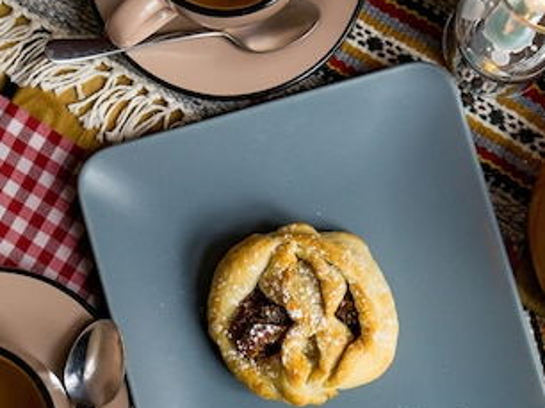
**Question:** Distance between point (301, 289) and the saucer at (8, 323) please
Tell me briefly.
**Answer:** Roughly 14.7 cm.

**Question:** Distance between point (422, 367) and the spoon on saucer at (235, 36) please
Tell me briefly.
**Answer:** Roughly 19.5 cm.

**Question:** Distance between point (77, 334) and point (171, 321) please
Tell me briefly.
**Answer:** Roughly 4.9 cm.

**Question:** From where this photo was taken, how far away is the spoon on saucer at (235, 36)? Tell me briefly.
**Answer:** About 74.5 cm from the camera.

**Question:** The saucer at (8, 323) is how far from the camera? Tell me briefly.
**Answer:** Depth: 75.1 cm.

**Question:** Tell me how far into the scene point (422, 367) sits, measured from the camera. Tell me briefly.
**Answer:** It's about 77.8 cm away.

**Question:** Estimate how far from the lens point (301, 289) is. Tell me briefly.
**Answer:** 74.7 cm.

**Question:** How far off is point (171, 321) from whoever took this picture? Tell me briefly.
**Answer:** Close to 76.9 cm.

